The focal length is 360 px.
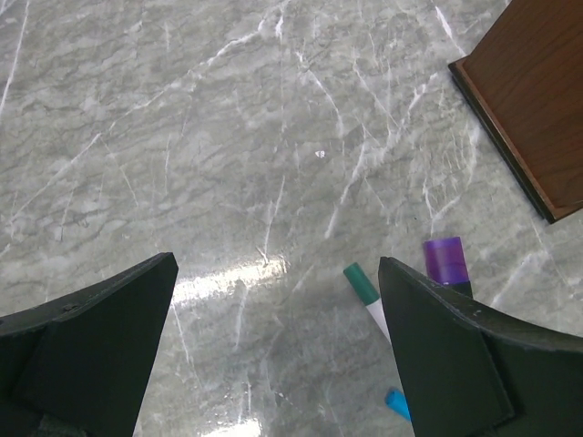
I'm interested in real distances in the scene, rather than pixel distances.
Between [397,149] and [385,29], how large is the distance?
11.1 centimetres

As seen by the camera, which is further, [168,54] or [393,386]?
[168,54]

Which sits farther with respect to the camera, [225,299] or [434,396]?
[225,299]

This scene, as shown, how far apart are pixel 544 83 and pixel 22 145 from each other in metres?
0.377

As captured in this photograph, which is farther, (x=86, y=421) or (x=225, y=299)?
(x=225, y=299)

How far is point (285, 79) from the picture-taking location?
294 millimetres

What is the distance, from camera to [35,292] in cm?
25.7

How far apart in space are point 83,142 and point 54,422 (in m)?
0.256

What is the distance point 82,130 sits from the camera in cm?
28.2

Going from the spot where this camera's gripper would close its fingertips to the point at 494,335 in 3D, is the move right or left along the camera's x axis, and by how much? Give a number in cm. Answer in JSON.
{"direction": "right", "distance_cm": 4.6}

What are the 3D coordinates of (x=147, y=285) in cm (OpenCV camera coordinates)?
(-4.9, 2.2, 12.1)

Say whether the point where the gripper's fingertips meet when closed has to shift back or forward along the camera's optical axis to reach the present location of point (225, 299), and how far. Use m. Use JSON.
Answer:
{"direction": "forward", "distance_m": 0.109}

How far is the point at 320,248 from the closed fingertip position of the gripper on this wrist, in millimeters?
121

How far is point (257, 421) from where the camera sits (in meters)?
0.243

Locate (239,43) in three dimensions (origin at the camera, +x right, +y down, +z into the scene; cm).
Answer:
(-4.3, -15.0, 30.0)

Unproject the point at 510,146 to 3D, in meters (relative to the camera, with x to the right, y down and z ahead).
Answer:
(0.167, -0.057, 0.268)

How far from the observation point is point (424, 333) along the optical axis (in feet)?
0.325

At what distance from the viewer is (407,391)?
0.114 m

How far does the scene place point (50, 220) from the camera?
268mm

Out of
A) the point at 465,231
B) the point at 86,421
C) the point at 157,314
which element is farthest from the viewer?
the point at 465,231

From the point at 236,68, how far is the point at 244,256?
15.6 centimetres

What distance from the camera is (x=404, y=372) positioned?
0.383 ft

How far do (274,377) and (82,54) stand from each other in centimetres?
30.2

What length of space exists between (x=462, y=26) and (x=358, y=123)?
0.132 meters

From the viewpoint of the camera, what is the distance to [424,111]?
0.290m

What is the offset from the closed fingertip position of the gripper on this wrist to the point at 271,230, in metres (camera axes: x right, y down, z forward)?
(-0.009, -0.010, 0.120)

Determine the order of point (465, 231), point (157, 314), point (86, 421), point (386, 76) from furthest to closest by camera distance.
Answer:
point (386, 76), point (465, 231), point (157, 314), point (86, 421)
